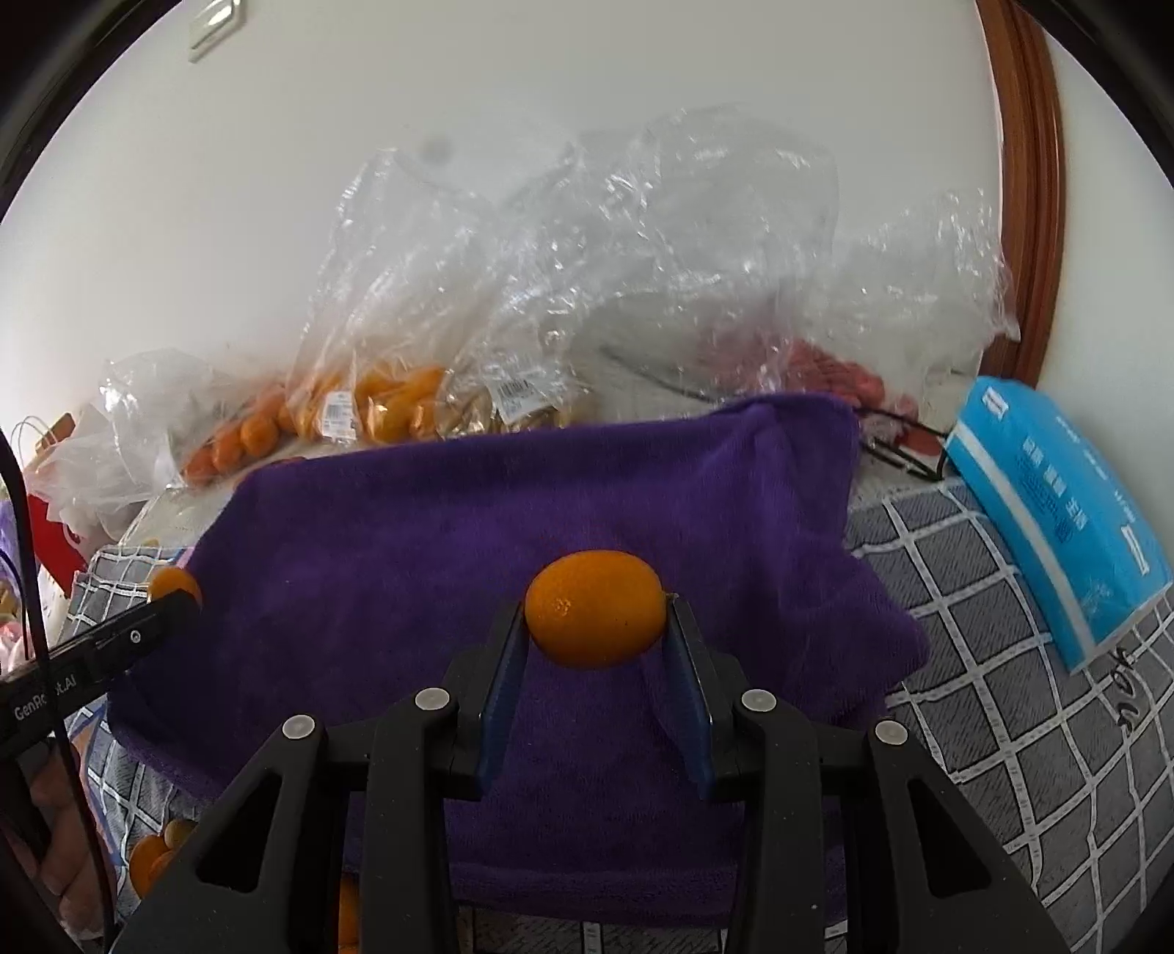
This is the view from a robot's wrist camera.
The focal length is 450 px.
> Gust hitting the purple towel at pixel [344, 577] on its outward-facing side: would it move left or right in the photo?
right
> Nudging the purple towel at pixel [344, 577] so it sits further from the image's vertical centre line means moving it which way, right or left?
left
